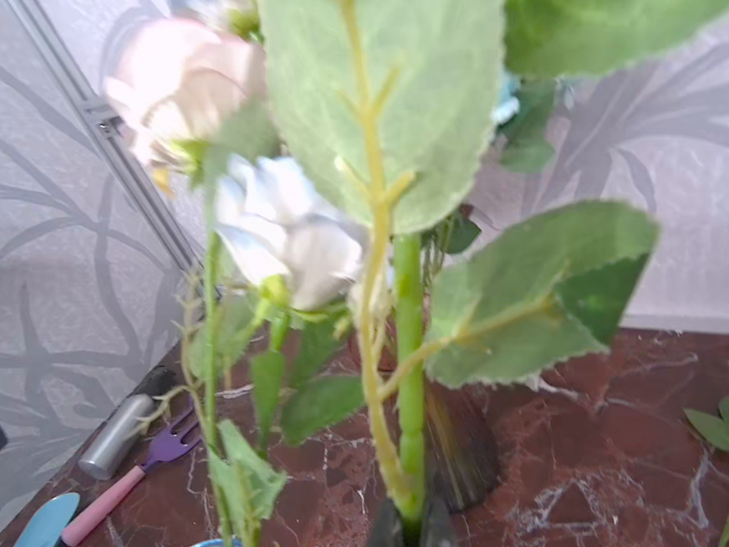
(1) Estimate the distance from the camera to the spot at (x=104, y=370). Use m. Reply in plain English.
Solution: Looking through the camera, the spot at (x=104, y=370) is about 0.832 m away.
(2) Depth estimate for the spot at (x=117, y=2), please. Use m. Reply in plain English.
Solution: The spot at (x=117, y=2) appears at a camera distance of 0.645 m.
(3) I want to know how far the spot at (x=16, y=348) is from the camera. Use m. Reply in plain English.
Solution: In this image, the depth of the spot at (x=16, y=348) is roughly 0.724 m.
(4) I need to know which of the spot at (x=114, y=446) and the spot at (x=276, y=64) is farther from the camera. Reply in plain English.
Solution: Of the spot at (x=114, y=446) and the spot at (x=276, y=64), the more remote from the camera is the spot at (x=114, y=446).
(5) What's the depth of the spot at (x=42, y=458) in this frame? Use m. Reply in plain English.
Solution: The spot at (x=42, y=458) lies at roughly 0.755 m from the camera.
